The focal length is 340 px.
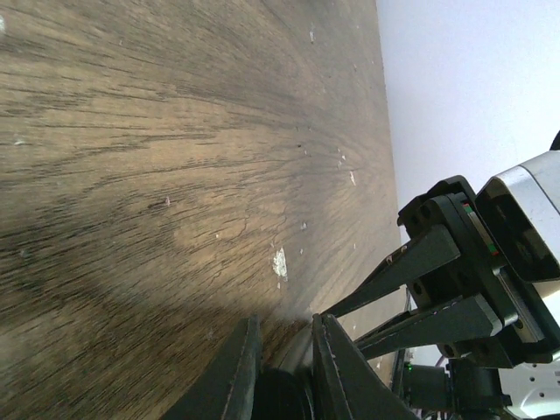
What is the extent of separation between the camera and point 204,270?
12.4 cm

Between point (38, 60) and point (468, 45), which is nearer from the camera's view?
point (38, 60)

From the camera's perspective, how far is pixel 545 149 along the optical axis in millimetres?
667

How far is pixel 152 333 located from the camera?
10.0 cm

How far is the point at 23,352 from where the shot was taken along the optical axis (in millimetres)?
69

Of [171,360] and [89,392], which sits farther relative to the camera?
[171,360]

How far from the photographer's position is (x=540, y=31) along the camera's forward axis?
2.114 feet

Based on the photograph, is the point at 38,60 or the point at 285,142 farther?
the point at 285,142

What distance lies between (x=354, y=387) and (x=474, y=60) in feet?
2.65

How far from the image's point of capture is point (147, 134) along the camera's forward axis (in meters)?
0.10

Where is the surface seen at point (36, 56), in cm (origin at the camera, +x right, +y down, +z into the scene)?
(-5.6, -3.5, 7.6)

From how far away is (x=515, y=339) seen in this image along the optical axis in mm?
177

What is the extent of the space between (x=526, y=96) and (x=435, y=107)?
16.5 cm

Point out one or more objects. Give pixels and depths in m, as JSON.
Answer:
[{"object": "dark mass", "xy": [280, 395], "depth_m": 0.079}]

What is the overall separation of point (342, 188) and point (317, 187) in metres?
0.07

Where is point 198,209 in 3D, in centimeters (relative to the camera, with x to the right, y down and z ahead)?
(-3.1, -0.1, 12.4)

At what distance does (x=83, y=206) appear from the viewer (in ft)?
0.28

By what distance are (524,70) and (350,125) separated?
52.2 centimetres
